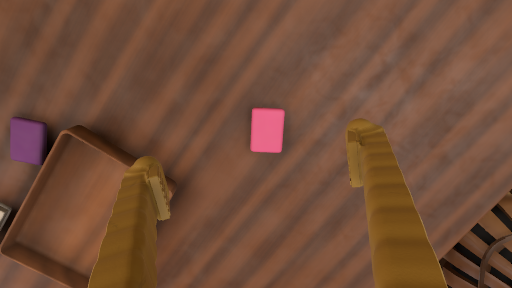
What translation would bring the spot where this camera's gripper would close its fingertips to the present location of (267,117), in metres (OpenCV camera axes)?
(0.016, -0.049, 0.158)

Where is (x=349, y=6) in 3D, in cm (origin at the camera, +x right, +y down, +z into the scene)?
(11.6, -17.1, 36.6)

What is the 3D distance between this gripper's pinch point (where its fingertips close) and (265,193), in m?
0.212

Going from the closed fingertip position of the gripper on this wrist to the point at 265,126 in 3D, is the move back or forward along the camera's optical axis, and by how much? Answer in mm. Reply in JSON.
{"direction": "forward", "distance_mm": 162}

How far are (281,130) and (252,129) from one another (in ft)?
0.128

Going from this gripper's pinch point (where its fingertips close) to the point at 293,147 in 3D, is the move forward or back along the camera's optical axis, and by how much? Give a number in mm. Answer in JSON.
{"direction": "forward", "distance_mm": 184}

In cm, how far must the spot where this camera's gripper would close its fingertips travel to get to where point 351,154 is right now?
7.6

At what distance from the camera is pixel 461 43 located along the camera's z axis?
1.254ft

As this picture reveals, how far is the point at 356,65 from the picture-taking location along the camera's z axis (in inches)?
15.23

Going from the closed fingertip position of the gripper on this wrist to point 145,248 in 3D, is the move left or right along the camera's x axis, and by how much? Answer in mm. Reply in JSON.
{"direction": "left", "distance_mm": 47}

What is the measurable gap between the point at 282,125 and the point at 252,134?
0.138 ft

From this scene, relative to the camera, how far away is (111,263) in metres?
0.111

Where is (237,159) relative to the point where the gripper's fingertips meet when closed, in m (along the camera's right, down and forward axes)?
(-0.026, 0.008, 0.187)

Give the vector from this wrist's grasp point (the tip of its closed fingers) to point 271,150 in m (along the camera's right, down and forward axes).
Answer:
(0.022, -0.005, 0.172)

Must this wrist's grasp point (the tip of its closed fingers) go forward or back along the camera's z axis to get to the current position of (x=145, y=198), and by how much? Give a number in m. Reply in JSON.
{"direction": "back", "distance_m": 0.062}

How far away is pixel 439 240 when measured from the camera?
467 mm

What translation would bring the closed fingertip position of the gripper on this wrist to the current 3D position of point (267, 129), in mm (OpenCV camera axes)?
(16, -33, 163)

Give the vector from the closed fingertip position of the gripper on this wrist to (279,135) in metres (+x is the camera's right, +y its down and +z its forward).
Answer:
(0.033, -0.025, 0.166)

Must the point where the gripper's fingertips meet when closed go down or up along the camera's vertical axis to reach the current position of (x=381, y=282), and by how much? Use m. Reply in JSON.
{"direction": "down", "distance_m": 0.026}

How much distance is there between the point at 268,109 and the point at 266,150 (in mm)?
57
